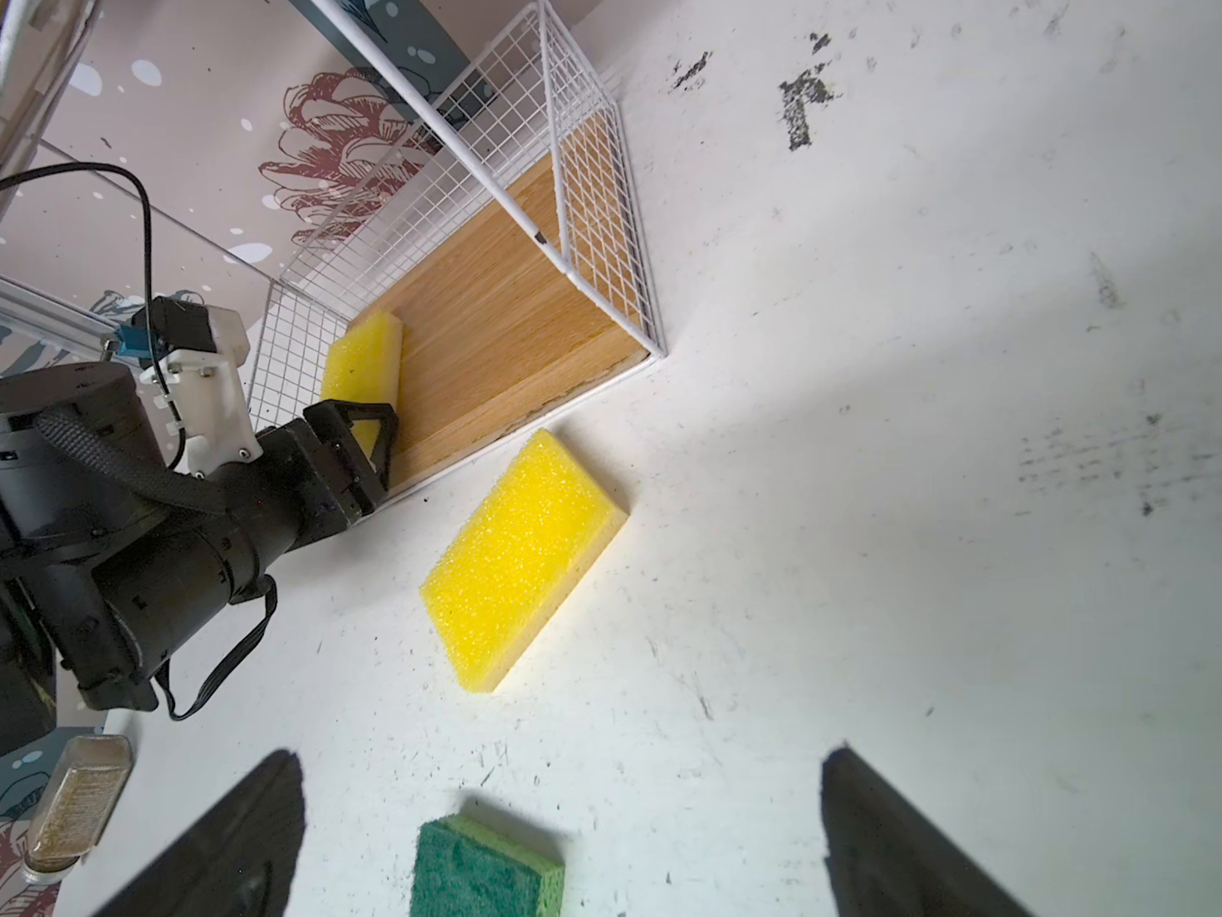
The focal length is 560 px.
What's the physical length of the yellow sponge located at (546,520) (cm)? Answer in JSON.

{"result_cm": 11.4}

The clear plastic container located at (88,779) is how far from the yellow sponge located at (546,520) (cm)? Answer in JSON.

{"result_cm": 55.3}

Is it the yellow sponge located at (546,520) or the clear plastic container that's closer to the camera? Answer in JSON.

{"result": "yellow sponge"}

